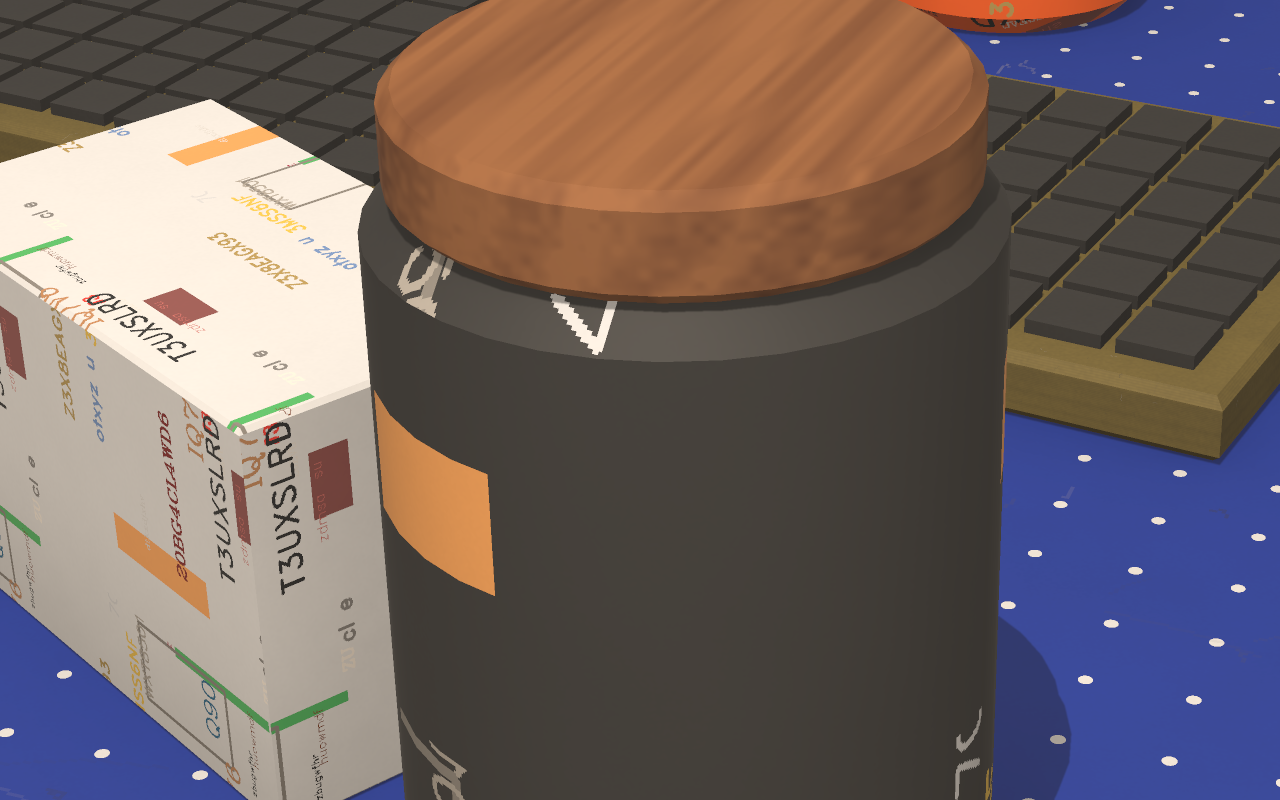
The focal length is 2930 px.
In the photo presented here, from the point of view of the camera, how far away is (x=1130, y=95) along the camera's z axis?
0.714 meters

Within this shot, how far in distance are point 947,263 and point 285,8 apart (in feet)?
1.319

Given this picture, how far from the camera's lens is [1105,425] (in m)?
0.563

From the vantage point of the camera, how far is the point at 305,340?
45.3cm

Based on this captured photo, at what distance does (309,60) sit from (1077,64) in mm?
191

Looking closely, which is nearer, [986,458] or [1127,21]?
[986,458]

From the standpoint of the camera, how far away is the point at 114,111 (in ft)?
2.237

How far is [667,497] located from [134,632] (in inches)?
6.08

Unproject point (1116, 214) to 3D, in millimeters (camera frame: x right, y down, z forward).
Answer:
(101, -39, 619)

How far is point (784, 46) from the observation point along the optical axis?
15.13 inches

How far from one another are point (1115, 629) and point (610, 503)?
171mm

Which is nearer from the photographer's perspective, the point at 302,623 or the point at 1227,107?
the point at 302,623

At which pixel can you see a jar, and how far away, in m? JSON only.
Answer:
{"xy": [689, 401], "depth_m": 0.353}

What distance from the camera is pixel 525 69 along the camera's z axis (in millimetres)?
380

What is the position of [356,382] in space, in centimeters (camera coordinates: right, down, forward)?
(-4.3, -0.3, 44.0)

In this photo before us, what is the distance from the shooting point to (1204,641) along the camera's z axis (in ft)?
1.647

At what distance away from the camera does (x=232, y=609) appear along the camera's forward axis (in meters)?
0.450

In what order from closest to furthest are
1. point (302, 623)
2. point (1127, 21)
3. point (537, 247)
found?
point (537, 247) < point (302, 623) < point (1127, 21)
